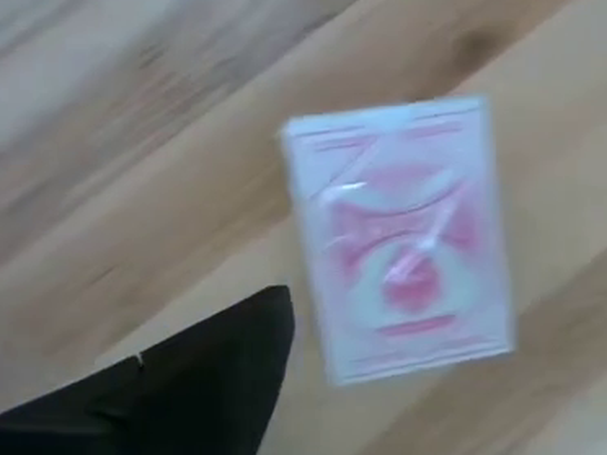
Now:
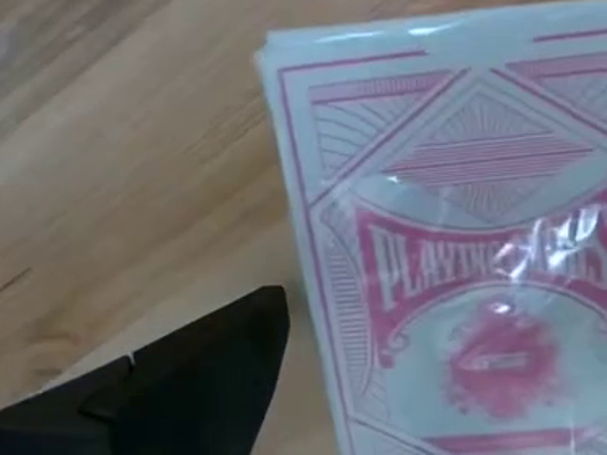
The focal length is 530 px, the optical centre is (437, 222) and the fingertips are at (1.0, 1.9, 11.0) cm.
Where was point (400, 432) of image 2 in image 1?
[359, 328]
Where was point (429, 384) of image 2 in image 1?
[373, 296]
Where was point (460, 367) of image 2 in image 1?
[389, 284]
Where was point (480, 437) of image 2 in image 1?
[402, 325]
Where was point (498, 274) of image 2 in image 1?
[405, 232]
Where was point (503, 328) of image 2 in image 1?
[411, 260]
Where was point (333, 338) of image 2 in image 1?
[322, 273]
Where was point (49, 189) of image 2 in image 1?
[140, 210]
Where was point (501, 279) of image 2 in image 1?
[407, 235]
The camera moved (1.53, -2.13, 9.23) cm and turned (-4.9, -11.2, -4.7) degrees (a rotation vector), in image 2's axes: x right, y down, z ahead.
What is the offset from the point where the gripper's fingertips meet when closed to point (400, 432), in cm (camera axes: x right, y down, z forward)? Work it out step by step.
In image 1: (359, 328)
Lens distortion: small
Corrected for the turn = (359, 328) rotated by (4.9, 11.2, 4.7) degrees = (457, 278)
Parallax in y = 278 - 432 = -154 px
Pixels from centre = 278 - 222 = 56 px
Depth = (focal length * move down - pixels from centre * move ahead) / parallax = (530 * (-2.13) - 56 * 9.23) / (-154) = (-1128.9 - 516.88) / (-154) = -1645.78 / (-154) = 10.7 cm
Right of the camera = (x - centre x) * depth / focal length = (400 - 437) * 10.7 / 530 = -0.7 cm
Down from the camera = (y - centre y) * depth / focal length = (432 - 222) * 10.7 / 530 = 4.2 cm
Offset = (right, down, depth) - fingertips = (-0.7, 4.2, 10.7) - (1.0, 1.9, 11.0) = (-1.7, 2.3, -0.3) cm
Between the fingers? no
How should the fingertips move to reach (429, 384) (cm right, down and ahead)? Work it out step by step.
In image 1: (373, 296)
Lens distortion: small
Corrected for the turn = (373, 296) rotated by (4.9, 11.2, 4.7) degrees = (473, 249)
Parallax in y = 249 - 384 = -135 px
Pixels from centre = 249 - 222 = 27 px
Depth = (focal length * move down - pixels from centre * move ahead) / parallax = (530 * (-2.13) - 27 * 9.23) / (-135) = (-1128.9 - 249.21) / (-135) = -1378.11 / (-135) = 10.2 cm
Right of the camera = (x - centre x) * depth / focal length = (429 - 437) * 10.2 / 530 = -0.2 cm
Down from the camera = (y - centre y) * depth / focal length = (384 - 222) * 10.2 / 530 = 3.1 cm
Offset = (right, down, depth) - fingertips = (-0.2, 3.1, 10.2) - (1.0, 1.9, 11.0) = (-1.2, 1.2, -0.8) cm
Between the fingers? yes
